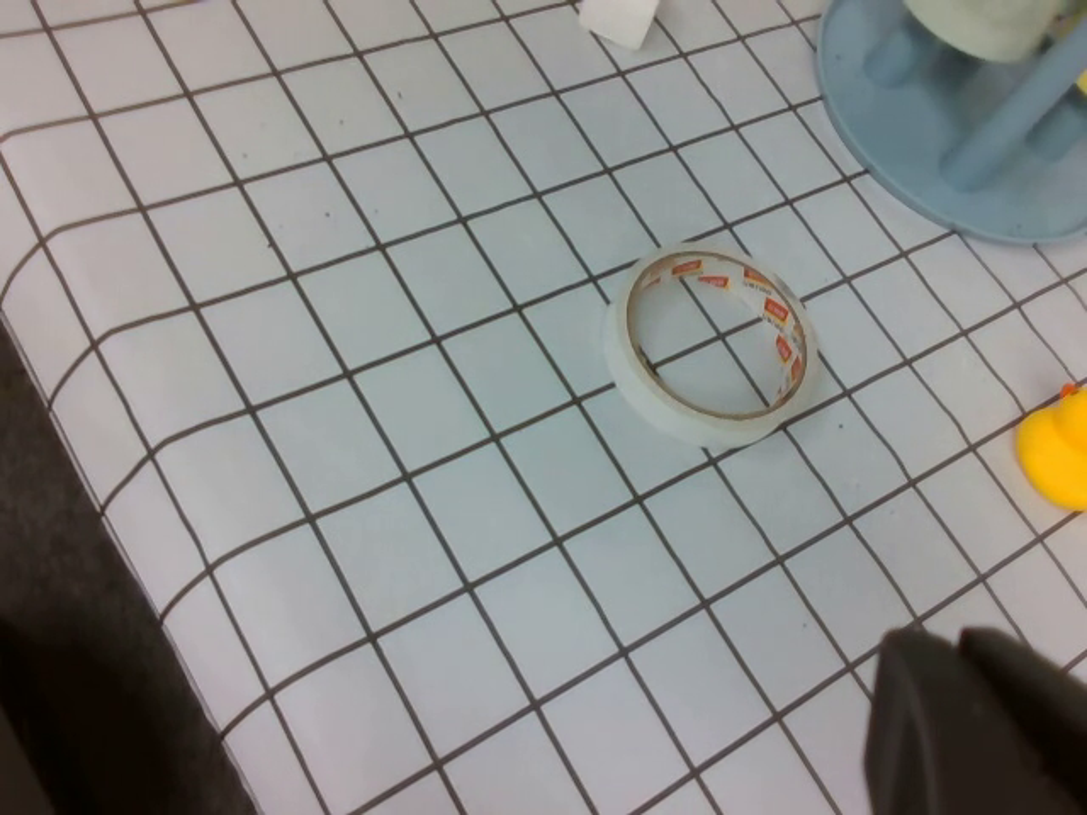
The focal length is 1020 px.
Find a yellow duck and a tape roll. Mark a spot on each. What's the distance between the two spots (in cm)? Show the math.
Yellow duck: at (1050, 442), depth ≈ 43.9 cm
Tape roll: at (704, 264), depth ≈ 43.8 cm
Offset in the image plane ≈ 16.5 cm
Depth offset = 43.9 - 43.8 = 0.1 cm
Total distance = sqrt(offset in the image plane^2 + depth offset^2) = sqrt(16.5^2 + 0.1^2) = 16.5 cm
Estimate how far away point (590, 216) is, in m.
0.45
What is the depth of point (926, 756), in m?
0.09
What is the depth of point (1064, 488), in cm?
43.9
